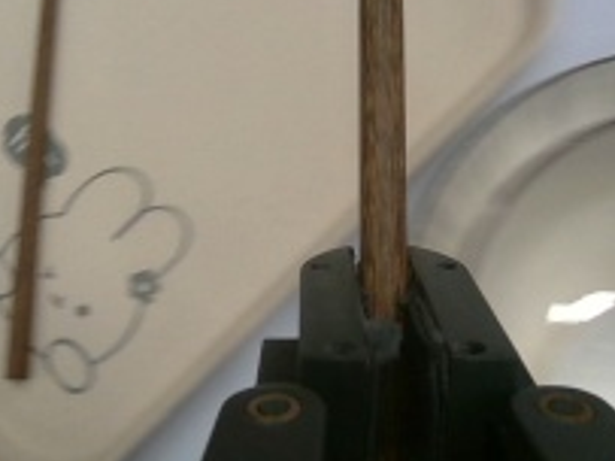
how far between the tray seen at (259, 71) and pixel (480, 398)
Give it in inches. 8.1
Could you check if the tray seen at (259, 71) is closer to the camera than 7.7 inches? no
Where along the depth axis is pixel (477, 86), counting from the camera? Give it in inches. 9.7
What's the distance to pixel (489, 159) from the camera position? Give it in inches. 8.5
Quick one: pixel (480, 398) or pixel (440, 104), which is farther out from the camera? pixel (440, 104)
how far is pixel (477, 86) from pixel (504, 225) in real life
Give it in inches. 3.8
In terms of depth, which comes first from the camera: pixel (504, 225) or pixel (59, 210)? pixel (504, 225)
